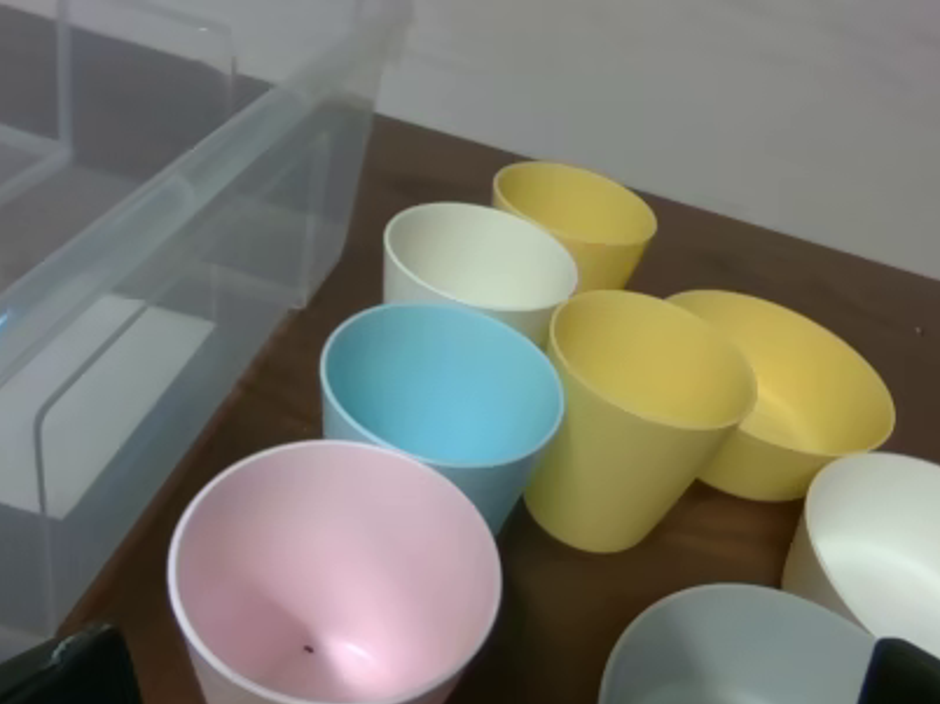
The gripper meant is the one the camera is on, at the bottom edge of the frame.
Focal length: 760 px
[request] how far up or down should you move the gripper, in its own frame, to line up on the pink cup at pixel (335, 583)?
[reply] The TCP, moving up or down in the tool frame to center on the pink cup at pixel (335, 583), needs to go 73 millimetres down.
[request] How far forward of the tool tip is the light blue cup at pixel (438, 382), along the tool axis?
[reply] Around 182 millimetres to go.
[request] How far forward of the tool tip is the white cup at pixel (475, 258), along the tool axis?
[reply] Around 254 millimetres to go.
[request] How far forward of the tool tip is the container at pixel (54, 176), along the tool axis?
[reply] Around 354 millimetres to go.
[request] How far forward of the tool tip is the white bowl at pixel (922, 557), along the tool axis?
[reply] Around 207 millimetres to go.
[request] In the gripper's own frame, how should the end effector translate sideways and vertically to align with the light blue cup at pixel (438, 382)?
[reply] Aligning the claw with the light blue cup at pixel (438, 382) in gripper coordinates takes 19 millimetres to the left and 31 millimetres down.
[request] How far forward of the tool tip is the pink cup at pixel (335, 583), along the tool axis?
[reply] Around 120 millimetres to go.
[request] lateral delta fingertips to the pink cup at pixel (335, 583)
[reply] For the pink cup at pixel (335, 583): 47 millimetres to the left.
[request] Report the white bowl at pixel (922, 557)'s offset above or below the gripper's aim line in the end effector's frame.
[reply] For the arm to point straight at the white bowl at pixel (922, 557), its up/down shift in gripper coordinates is 123 millimetres down.
